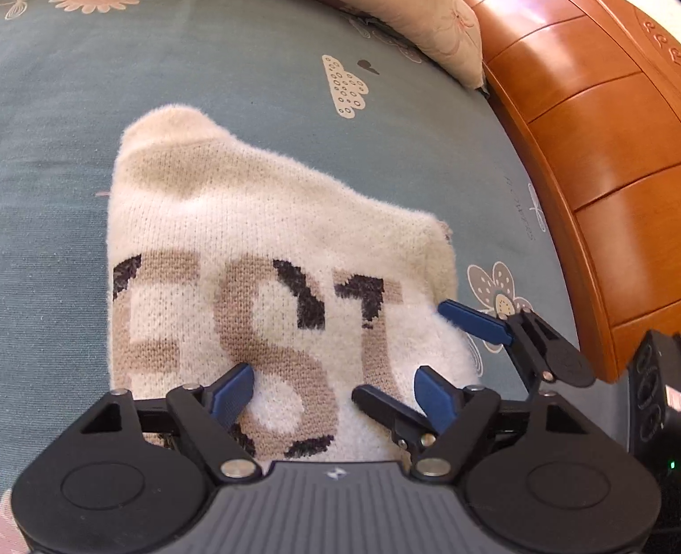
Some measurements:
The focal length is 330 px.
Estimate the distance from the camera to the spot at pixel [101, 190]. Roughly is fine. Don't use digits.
nineteen centimetres
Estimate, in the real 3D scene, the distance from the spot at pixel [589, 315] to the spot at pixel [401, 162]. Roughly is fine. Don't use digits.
fifty-one centimetres
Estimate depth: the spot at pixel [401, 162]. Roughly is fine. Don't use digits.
thirty-nine centimetres
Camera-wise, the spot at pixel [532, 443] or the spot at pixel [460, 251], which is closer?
the spot at pixel [532, 443]
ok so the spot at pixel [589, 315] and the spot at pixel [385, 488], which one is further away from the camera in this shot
the spot at pixel [589, 315]
